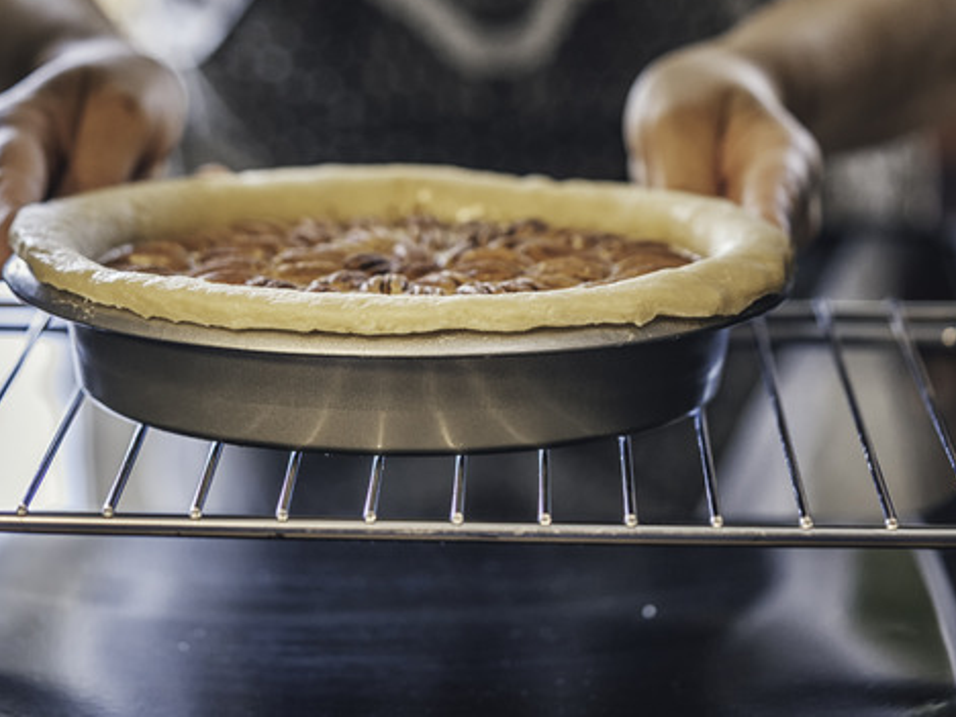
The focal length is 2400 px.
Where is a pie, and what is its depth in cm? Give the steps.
Position in the image: (403, 252)
Edges: (11, 240), (789, 252)
Apparent span = √((789 − 11)² + (252 − 240)²) = 778 px
Real span ≈ 27.1 cm
Depth = focal length × real span / apparent span = 2400 × 27.1 / 778 = 83.6 cm
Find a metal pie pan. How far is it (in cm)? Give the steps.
Position in the image: (391, 380)
Edges: (78, 368), (709, 387)
Apparent span = √((709 − 78)² + (387 − 368)²) = 631 px
Real span ≈ 18.8 cm
Depth = focal length × real span / apparent span = 2400 × 18.8 / 631 = 71.5 cm
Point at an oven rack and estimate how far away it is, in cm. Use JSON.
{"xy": [450, 517], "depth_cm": 72.5}
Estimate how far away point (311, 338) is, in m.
0.703
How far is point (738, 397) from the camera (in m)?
0.916
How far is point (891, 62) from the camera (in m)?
1.098
